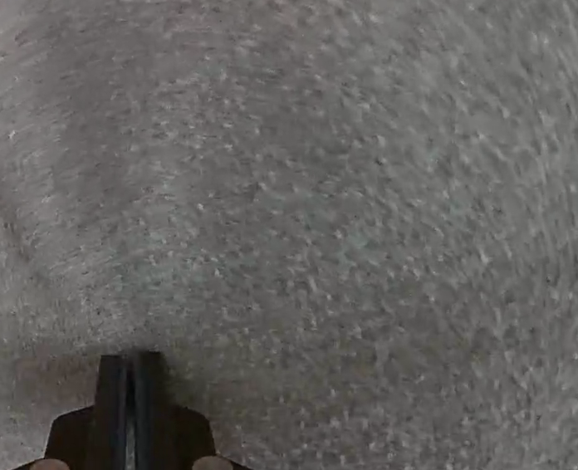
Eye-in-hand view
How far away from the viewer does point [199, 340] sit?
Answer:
approx. 0.105 meters
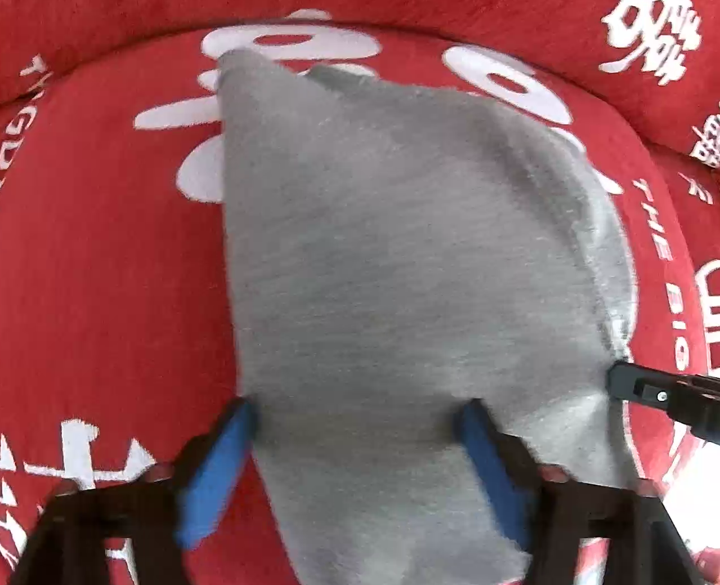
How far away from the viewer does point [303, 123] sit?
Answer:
approx. 0.141 meters
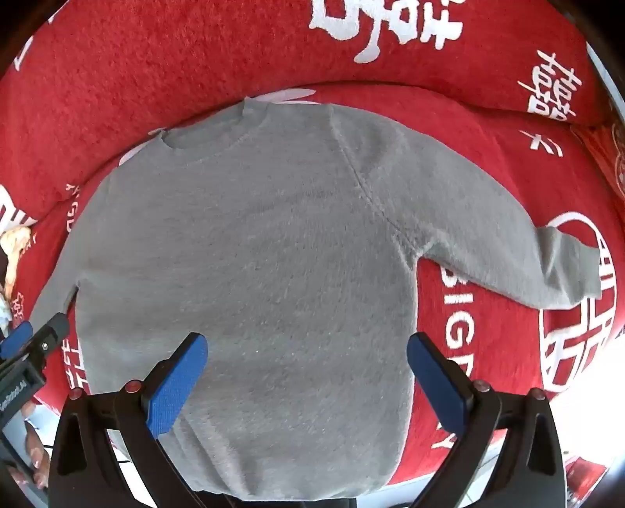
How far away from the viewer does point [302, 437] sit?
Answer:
approx. 0.179 meters
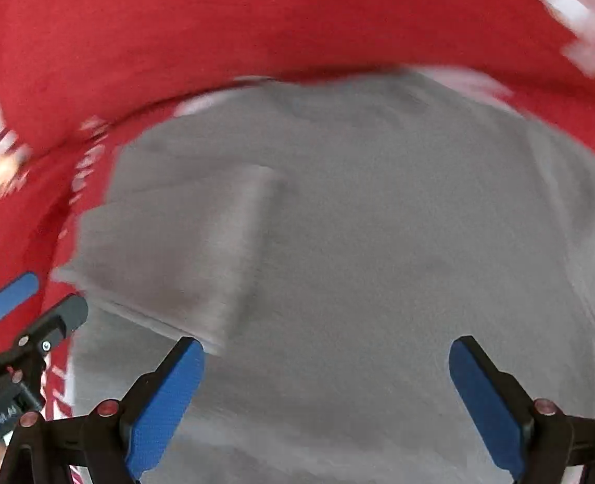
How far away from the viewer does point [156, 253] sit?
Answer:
approx. 0.234 meters
